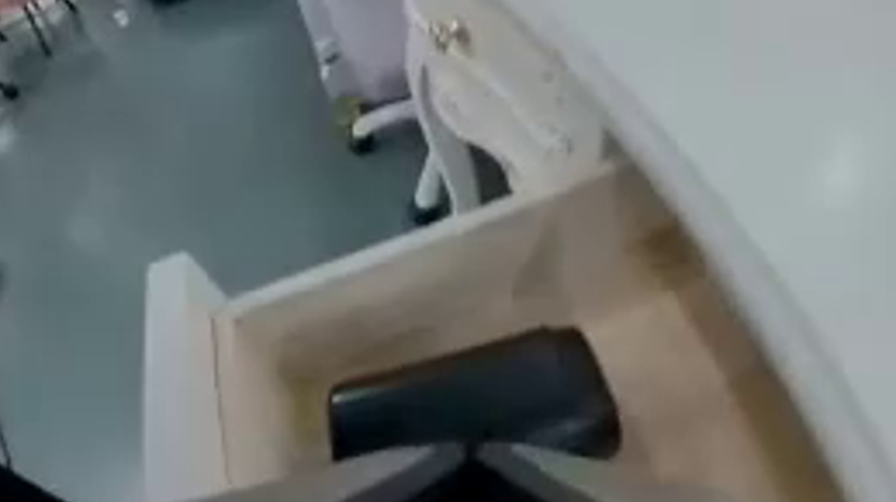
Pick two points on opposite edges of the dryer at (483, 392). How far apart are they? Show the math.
Physical span ≈ 12.7 cm
Opposite edges: (330, 392), (610, 392)
Span in pixels = 610 − 330 = 280 px
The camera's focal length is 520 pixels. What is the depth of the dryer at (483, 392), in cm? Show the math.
Distance = focal length × physical span / span in pixels = 520 × 12.7 / 280 = 23.6 cm
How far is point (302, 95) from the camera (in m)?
1.512
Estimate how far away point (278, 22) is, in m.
1.781
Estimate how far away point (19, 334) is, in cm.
111.9
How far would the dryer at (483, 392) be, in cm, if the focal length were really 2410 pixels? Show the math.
Distance = focal length × physical span / span in pixels = 2410 × 12.7 / 280 = 109.3 cm
